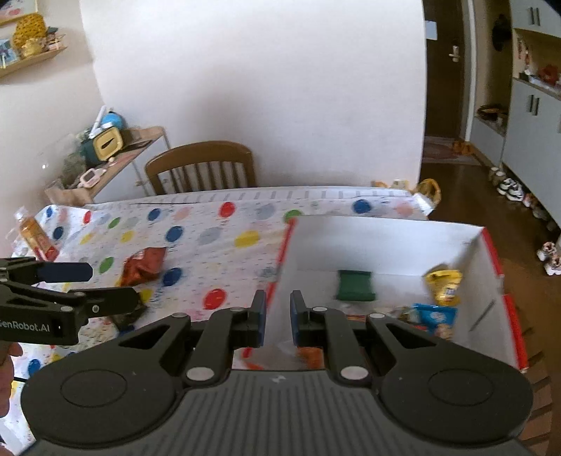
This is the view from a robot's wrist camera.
Operator: how far away is point (107, 90) from the camera in this shot
Robot: Around 1.049 m
Operator: how far away is point (215, 142) from the camera in this shot
Robot: Around 0.861 m
Operator: how far away is point (119, 142) from the camera in this shot
Robot: Around 1.067 m
